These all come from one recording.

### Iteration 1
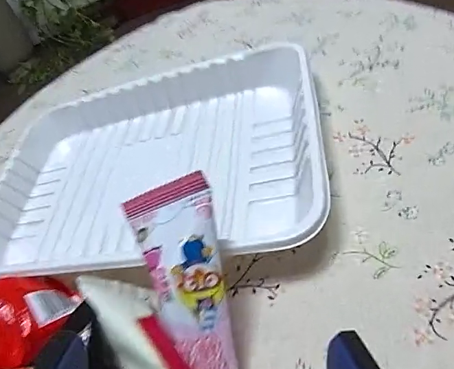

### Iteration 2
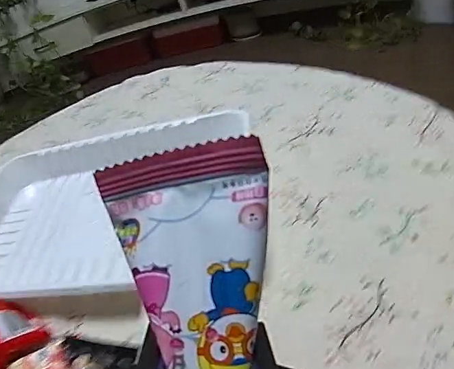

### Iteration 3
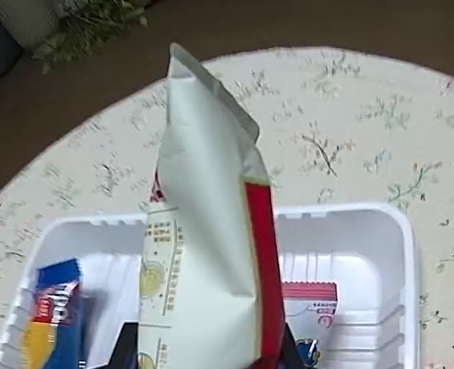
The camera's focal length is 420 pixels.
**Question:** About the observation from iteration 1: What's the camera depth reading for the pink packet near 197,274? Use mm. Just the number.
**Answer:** 184

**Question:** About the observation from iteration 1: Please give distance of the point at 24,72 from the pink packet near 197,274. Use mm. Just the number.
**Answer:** 2351

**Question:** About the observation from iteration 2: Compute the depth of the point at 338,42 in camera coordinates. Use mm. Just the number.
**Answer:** 1857

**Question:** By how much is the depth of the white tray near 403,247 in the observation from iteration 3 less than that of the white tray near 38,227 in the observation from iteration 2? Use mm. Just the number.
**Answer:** 163

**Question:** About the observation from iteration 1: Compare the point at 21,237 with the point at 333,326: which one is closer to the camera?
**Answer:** point at 333,326

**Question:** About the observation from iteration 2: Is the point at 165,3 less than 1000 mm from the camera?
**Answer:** No

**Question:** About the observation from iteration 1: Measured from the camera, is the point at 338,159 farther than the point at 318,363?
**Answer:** Yes

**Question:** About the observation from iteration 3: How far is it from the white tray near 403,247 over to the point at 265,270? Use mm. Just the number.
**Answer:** 143

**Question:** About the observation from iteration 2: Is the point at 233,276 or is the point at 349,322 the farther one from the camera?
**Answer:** point at 349,322

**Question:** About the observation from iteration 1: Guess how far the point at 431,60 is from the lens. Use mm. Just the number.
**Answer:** 297

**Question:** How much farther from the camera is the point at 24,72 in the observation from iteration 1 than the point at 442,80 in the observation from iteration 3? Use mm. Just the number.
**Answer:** 1812

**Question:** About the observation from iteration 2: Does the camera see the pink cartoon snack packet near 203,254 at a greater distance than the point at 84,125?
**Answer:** No

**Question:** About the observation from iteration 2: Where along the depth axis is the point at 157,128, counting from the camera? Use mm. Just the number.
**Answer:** 388

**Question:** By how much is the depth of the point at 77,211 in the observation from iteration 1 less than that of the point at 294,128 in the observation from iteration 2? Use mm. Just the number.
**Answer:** 70

